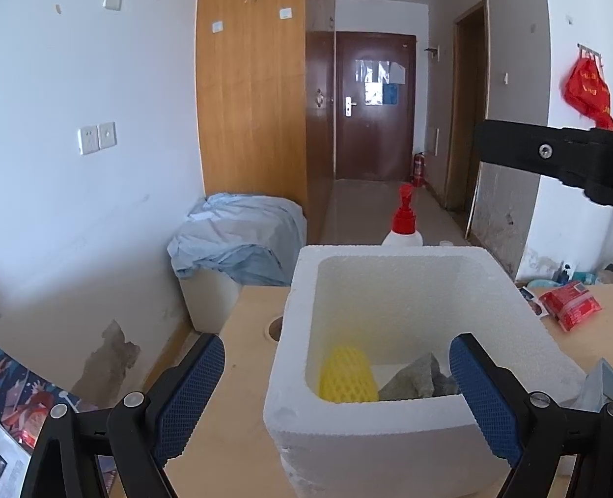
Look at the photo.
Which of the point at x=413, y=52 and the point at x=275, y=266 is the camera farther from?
The point at x=413, y=52 sits farther back.

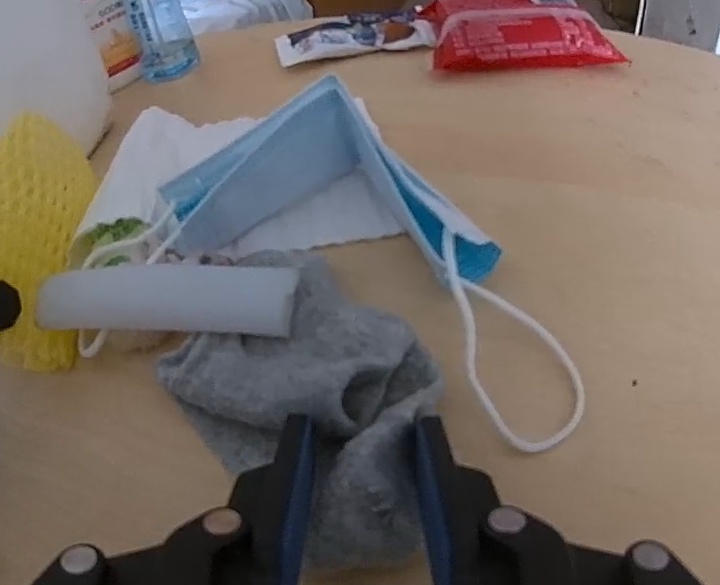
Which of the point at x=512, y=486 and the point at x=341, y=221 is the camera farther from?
The point at x=341, y=221 sits farther back.

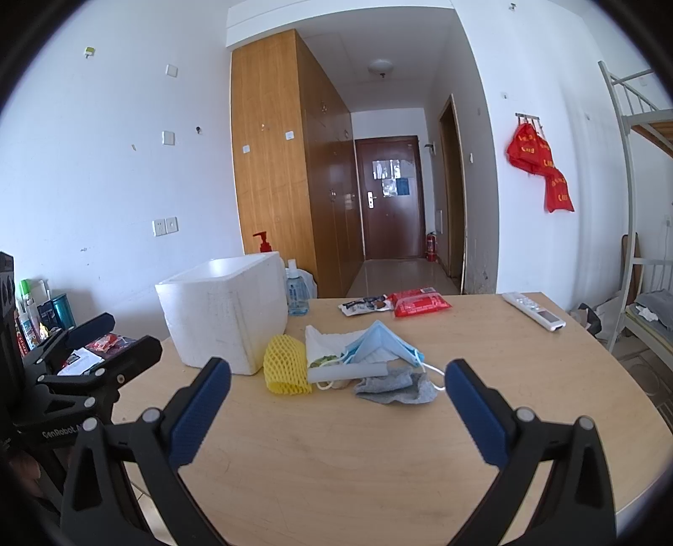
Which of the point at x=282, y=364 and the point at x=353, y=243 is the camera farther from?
The point at x=353, y=243 sits farther back.

